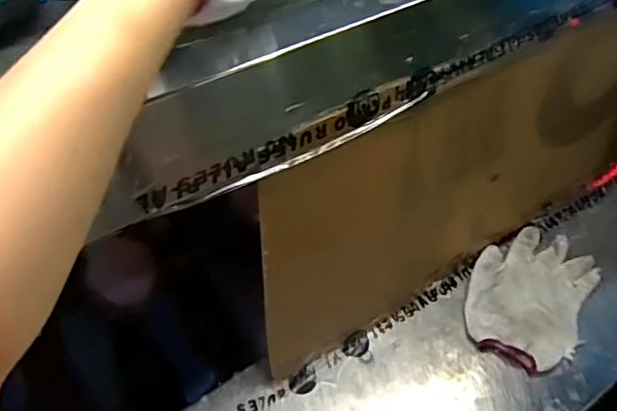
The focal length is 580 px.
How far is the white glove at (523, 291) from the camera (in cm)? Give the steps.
Opposite edges: (562, 235), (516, 366)
Physical span ≈ 17.3 cm
Span in the image = sqrt((562 - 516)^2 + (366 - 235)^2) = 139 px
Depth = focal length * physical span / span in the image = 580 * 17.3 / 139 = 72.2 cm
